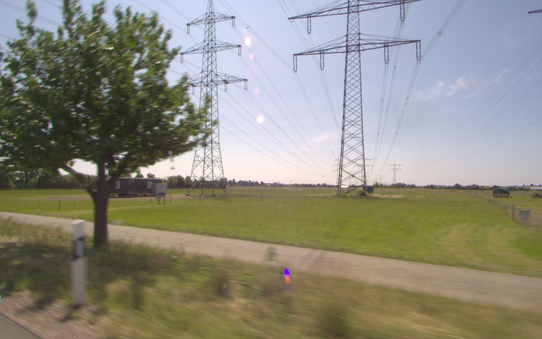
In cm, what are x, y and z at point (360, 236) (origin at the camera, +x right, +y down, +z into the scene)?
(403, 292, 1363)

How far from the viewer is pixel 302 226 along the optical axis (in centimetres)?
1649

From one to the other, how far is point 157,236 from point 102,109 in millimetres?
7911

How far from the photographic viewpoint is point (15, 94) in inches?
255

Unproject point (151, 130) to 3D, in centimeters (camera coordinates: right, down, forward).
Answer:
(-292, -92, 740)

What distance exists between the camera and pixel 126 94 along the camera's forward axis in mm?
7692

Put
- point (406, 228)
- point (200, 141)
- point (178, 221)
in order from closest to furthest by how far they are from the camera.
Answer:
1. point (200, 141)
2. point (406, 228)
3. point (178, 221)

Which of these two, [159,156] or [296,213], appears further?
[296,213]

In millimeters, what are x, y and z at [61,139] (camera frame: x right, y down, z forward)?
(-4373, -590, 6321)

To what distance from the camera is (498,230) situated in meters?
16.5

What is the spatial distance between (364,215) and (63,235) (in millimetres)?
18442

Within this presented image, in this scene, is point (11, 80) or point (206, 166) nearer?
point (11, 80)

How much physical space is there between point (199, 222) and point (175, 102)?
10.2 m

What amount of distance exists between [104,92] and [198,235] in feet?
25.9

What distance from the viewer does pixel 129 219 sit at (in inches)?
791

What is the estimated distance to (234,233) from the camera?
46.5 ft

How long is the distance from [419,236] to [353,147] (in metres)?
40.9

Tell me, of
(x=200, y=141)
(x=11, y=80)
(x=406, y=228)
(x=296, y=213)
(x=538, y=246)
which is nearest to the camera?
(x=11, y=80)

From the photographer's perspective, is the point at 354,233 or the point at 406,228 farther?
the point at 406,228

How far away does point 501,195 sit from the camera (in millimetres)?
75244

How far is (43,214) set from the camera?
2251 centimetres

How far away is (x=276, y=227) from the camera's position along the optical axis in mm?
15992

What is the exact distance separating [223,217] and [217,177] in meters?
46.5
